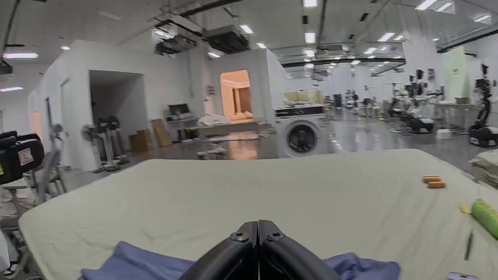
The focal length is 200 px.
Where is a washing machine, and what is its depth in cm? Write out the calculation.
Location: (302, 136)
Edge pixels: (276, 133), (326, 128)
Apparent size = √((326 − 276)² + (133 − 128)²) = 50 px
Physical size ≈ 58.9 cm
Distance = focal length × physical size / apparent size = 200 × 58.9 / 50 = 235.6 cm
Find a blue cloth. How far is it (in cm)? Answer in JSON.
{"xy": [137, 268], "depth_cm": 33.6}
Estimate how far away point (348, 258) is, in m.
0.327
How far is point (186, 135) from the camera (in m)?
6.428
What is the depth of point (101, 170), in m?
3.327
